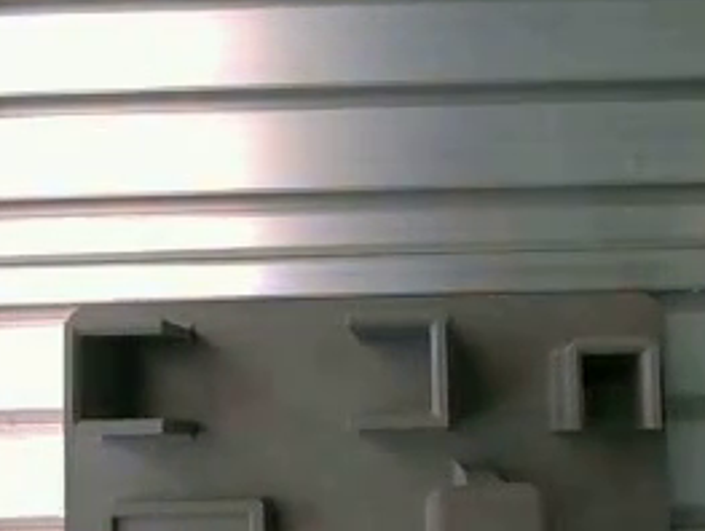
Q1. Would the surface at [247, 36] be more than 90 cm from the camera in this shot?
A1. nope

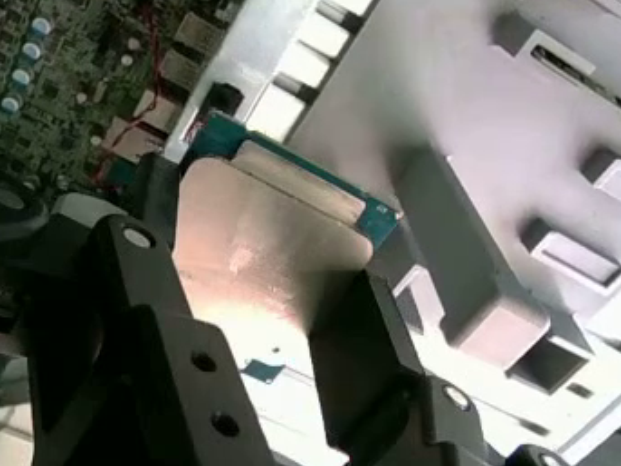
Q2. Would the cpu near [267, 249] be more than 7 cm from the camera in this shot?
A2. yep

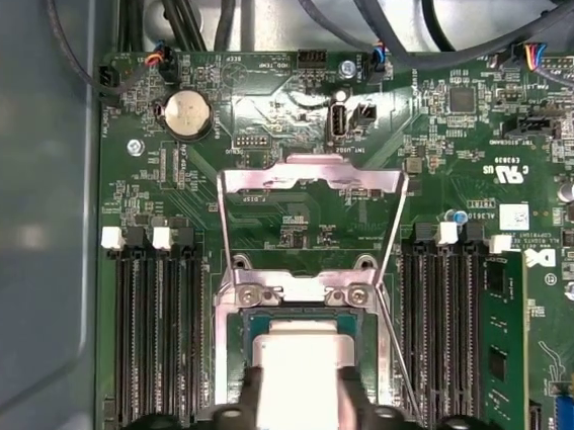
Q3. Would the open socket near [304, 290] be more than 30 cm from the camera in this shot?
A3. nope

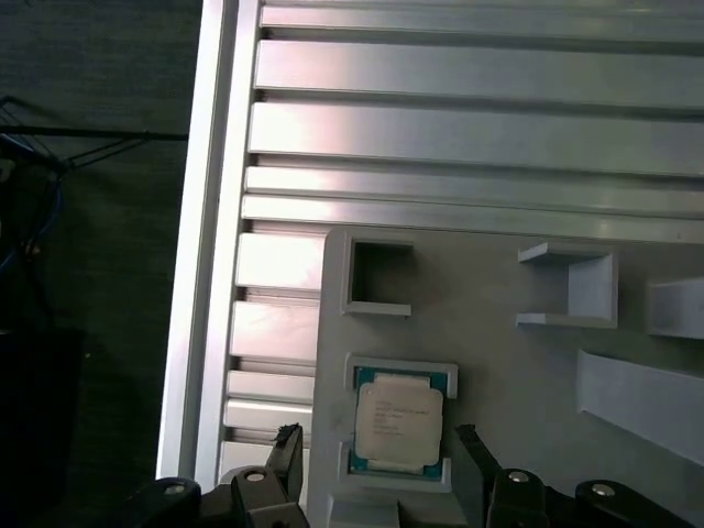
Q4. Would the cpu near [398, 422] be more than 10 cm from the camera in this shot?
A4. yep

